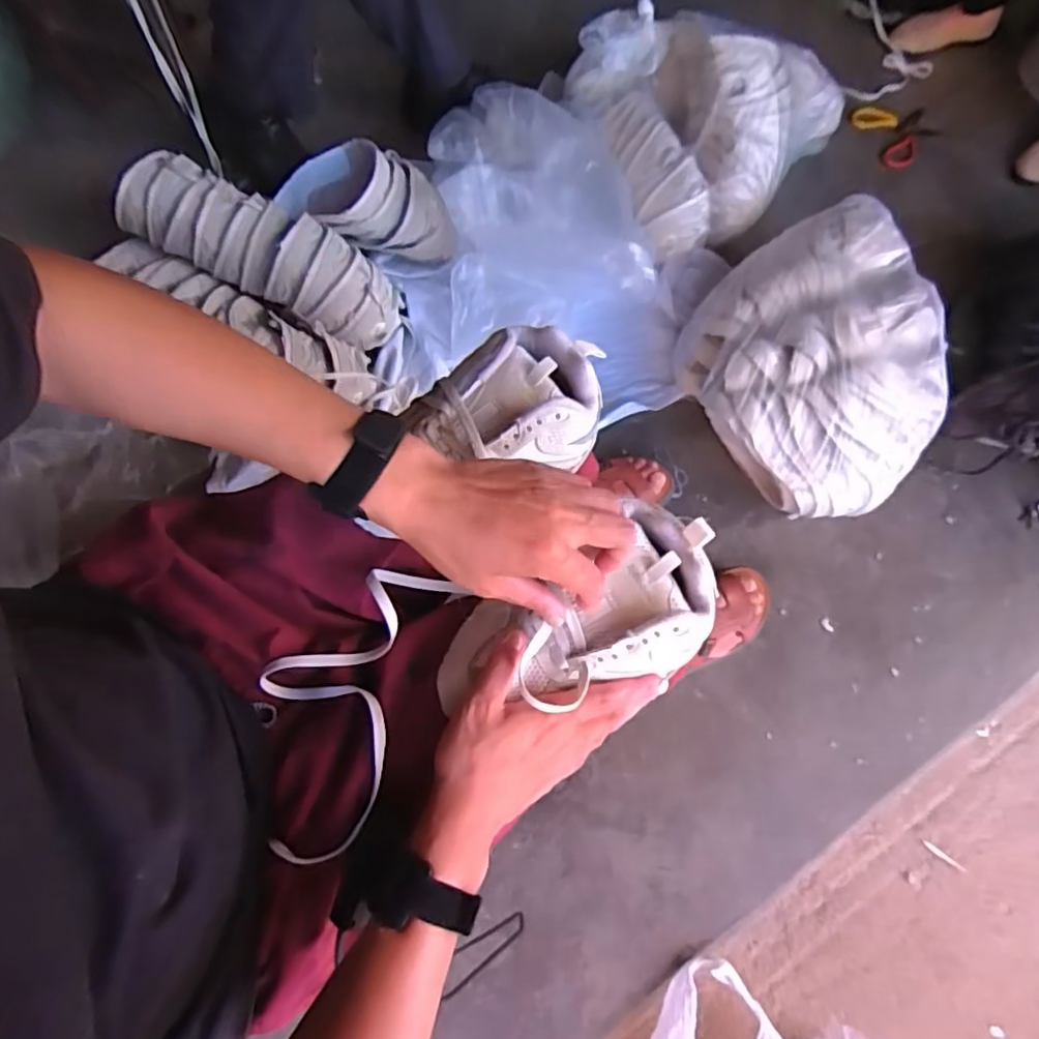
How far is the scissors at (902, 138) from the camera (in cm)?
124.3
